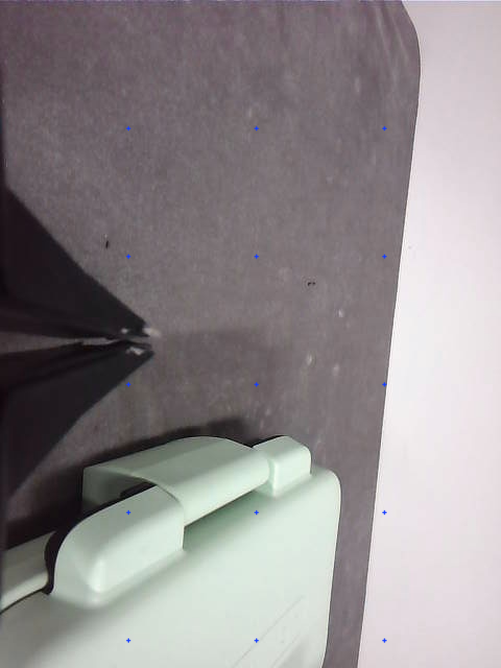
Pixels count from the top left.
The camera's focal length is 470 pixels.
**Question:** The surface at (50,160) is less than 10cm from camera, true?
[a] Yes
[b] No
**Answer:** b

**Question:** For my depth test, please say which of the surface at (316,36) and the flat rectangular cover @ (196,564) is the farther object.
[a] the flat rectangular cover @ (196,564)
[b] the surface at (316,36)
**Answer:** b

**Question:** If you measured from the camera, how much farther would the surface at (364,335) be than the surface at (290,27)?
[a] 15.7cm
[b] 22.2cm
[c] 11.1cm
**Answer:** b

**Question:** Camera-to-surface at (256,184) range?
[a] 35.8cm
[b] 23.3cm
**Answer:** a

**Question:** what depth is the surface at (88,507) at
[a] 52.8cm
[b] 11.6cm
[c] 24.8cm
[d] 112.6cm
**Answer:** c

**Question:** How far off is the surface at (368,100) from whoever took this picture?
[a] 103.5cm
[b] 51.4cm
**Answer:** b

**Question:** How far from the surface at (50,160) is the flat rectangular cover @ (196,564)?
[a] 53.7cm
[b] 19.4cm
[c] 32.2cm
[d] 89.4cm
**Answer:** b

